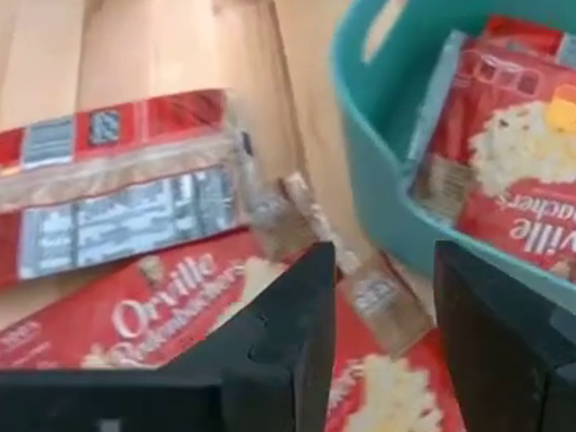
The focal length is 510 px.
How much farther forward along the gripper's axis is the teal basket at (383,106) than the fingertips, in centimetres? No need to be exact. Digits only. 19
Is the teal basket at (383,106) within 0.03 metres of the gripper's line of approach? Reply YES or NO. YES.
